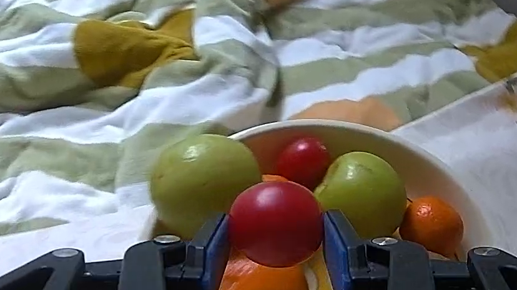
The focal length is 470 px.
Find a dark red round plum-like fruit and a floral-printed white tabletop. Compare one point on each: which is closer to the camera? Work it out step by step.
Dark red round plum-like fruit: pixel (275, 223), depth ≈ 13.5 cm
Floral-printed white tabletop: pixel (496, 144), depth ≈ 32.4 cm
Depths: 13.5 < 32.4
Closer to the camera: dark red round plum-like fruit
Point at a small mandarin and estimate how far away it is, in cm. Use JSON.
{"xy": [431, 223], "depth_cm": 22.9}
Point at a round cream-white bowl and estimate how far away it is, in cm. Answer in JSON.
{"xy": [454, 191], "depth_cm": 25.2}
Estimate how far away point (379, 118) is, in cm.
51.3
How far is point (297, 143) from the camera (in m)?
0.259
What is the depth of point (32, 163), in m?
0.470
